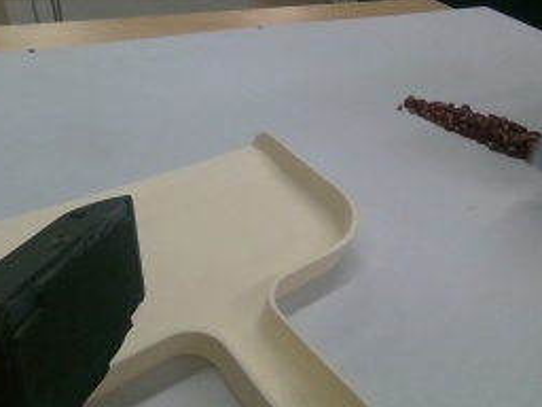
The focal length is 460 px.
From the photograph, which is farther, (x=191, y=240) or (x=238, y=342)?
(x=191, y=240)

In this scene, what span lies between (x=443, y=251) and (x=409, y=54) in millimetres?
291

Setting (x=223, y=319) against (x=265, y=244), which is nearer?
(x=223, y=319)

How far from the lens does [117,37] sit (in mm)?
422

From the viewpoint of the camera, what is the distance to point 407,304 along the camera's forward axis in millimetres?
204

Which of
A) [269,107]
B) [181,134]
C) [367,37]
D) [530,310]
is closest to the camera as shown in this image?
[530,310]

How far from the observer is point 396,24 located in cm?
53.0

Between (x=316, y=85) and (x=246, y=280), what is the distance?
215 mm

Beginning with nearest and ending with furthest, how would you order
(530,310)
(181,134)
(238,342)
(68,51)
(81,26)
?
1. (238,342)
2. (530,310)
3. (181,134)
4. (68,51)
5. (81,26)

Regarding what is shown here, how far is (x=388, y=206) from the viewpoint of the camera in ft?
0.84

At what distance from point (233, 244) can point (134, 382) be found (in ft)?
0.25

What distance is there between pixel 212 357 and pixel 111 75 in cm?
24.3

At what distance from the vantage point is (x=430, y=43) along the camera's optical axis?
0.49 metres

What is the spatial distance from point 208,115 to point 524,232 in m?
0.21

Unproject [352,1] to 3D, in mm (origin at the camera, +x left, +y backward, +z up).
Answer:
(-308, -1703, 761)

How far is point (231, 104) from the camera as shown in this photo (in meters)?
0.33

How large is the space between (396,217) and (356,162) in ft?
0.17

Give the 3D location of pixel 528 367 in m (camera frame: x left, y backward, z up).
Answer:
(-0.108, -0.183, -0.069)

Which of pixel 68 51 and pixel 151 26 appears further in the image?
pixel 151 26

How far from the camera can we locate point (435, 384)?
0.570ft

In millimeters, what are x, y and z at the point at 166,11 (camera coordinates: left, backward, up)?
(330, -1499, 611)

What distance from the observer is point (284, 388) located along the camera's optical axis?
0.17 meters

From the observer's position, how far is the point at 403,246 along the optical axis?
233 mm
